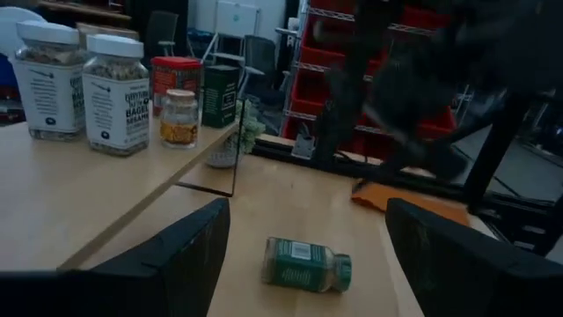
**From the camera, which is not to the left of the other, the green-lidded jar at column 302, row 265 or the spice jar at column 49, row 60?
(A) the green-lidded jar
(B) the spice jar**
(A)

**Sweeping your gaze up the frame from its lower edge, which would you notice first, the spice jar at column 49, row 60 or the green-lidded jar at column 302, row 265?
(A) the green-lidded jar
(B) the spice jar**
(A)

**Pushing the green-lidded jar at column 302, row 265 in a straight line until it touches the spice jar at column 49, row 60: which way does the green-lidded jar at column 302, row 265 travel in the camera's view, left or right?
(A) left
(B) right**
(A)

